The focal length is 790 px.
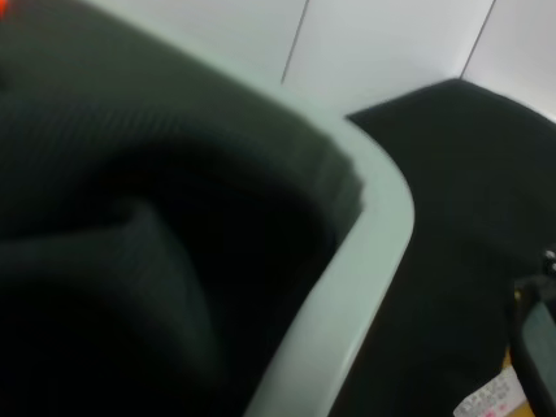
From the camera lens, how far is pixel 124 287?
0.107 m

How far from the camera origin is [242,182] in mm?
128

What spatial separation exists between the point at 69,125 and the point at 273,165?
0.033 m

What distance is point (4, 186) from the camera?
11.2 cm

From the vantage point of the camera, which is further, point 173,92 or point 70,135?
point 173,92

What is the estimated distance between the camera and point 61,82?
0.187 meters

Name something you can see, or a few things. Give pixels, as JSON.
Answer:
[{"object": "small white care label", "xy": [487, 407]}]

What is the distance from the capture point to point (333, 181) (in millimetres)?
156

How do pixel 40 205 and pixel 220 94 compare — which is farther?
pixel 220 94

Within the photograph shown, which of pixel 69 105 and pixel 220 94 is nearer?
pixel 69 105

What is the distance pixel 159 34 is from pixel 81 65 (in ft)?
0.073

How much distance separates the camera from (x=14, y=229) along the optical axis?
113 mm

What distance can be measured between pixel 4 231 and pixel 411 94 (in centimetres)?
71.5

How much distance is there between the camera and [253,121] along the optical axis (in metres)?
0.167

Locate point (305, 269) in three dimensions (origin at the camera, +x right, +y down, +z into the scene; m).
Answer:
(0.005, 0.010, 0.135)

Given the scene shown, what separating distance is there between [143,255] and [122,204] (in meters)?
0.011

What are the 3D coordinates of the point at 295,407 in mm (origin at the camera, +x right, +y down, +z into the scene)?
(2, 28, 113)

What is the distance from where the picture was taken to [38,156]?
0.372 ft
